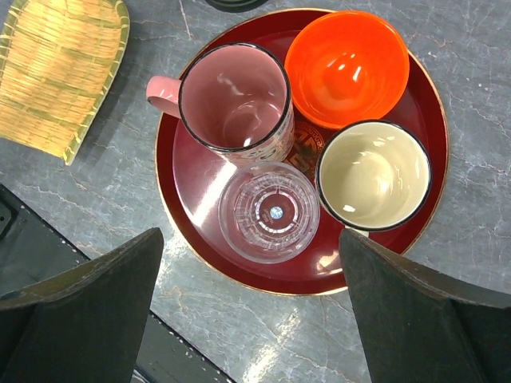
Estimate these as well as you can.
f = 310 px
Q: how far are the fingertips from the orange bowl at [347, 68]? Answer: roughly 23.3 cm
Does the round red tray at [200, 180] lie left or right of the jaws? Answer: left
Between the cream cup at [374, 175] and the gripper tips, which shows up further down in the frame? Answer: the gripper tips
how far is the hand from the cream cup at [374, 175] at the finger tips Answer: roughly 21.3 cm
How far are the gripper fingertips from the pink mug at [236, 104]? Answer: roughly 21.2 cm
